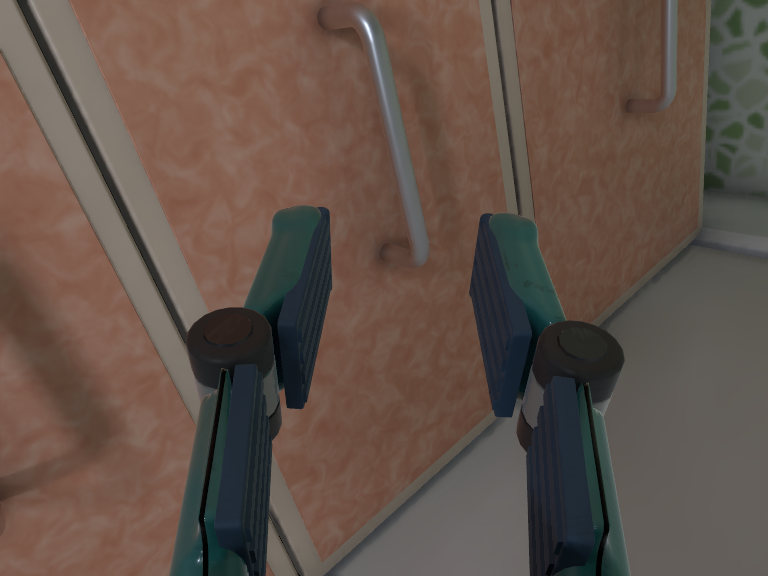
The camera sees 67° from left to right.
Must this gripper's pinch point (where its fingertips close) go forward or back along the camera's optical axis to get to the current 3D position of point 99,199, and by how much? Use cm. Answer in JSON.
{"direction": "forward", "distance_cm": 8.3}

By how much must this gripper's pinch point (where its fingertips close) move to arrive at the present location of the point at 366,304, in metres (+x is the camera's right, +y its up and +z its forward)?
(-0.014, -0.010, 0.182)

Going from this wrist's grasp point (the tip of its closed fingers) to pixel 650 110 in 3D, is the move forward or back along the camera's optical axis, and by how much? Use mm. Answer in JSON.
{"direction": "forward", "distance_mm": 288}

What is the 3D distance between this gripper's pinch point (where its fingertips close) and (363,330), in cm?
18.7

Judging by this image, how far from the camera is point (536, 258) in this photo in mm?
125

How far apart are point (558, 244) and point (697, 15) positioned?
0.235m

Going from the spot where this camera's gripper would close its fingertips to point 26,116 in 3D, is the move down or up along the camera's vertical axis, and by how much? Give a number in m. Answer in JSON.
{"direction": "up", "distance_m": 0.058}

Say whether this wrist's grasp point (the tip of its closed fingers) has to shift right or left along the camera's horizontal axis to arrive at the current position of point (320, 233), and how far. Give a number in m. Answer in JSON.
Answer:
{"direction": "left", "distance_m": 0.019}

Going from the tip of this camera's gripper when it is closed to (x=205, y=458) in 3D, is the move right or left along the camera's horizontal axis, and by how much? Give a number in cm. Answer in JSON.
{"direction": "left", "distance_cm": 3.2}

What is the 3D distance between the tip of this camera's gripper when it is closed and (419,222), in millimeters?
148

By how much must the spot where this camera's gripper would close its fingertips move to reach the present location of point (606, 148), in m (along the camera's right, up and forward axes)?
(0.163, 0.104, 0.298)

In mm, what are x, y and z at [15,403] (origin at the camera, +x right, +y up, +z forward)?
(-138, -43, 217)

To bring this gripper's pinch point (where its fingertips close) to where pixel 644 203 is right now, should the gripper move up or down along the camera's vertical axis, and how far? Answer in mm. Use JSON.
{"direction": "up", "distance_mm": 71}

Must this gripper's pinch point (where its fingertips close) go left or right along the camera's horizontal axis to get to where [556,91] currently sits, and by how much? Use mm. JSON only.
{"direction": "right", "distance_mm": 109}

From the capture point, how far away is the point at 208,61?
0.760 ft

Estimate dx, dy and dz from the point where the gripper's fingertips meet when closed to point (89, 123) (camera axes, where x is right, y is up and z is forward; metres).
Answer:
(-0.112, 0.059, 0.075)

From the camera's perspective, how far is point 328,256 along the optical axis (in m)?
0.142

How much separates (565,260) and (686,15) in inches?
8.83

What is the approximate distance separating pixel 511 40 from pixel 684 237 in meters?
0.324

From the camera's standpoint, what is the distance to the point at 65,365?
22.5cm
